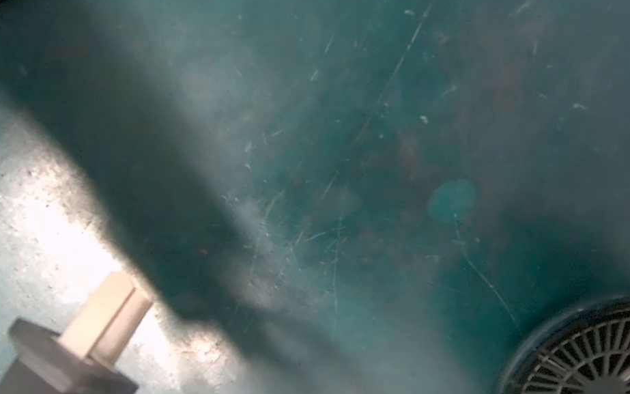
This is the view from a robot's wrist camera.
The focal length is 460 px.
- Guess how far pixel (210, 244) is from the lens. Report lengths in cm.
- 16.0 cm
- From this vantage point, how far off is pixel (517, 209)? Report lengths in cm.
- 15.7 cm
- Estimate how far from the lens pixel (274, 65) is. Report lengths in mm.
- 150 mm
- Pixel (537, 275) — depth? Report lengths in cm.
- 16.0 cm
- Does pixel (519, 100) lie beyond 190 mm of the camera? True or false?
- false
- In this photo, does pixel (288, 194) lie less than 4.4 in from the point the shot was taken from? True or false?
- false
